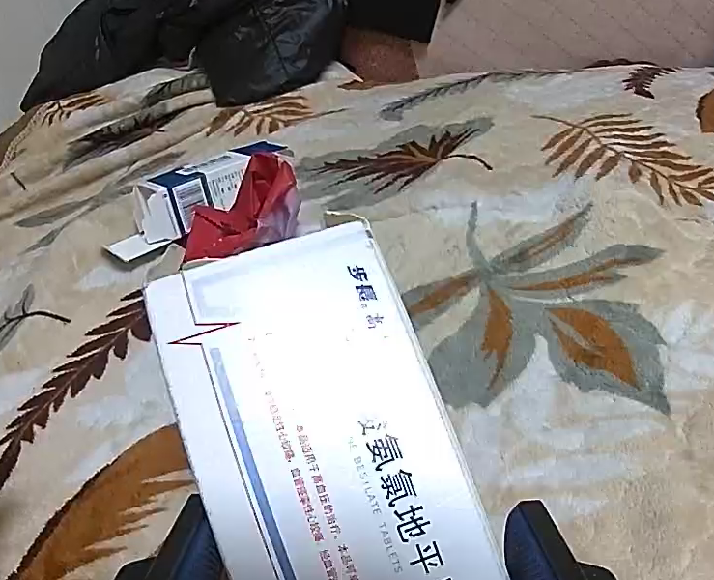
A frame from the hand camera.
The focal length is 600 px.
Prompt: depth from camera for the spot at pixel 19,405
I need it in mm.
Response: 276 millimetres

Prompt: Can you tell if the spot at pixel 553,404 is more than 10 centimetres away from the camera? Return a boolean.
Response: true

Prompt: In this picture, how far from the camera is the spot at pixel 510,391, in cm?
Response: 22.7 centimetres

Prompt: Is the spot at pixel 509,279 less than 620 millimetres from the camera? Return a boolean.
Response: true

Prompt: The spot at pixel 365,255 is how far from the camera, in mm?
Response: 127 millimetres

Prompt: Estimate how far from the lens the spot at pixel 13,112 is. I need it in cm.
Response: 105.2 centimetres

